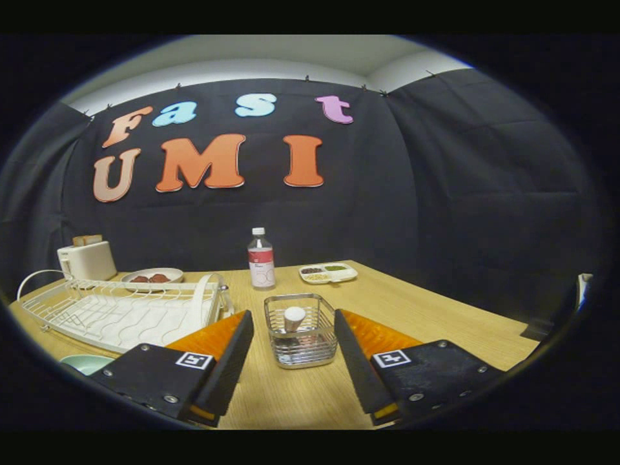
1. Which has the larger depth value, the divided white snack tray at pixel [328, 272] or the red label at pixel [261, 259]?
The divided white snack tray.
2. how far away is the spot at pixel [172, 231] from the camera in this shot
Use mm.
651 mm.
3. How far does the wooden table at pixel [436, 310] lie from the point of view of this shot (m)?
0.338 m.
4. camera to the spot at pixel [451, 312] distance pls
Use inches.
12.5 in.
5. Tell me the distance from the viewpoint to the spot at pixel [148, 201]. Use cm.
61.6 cm.
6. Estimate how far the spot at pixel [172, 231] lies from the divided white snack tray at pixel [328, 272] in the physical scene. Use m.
0.572 m.
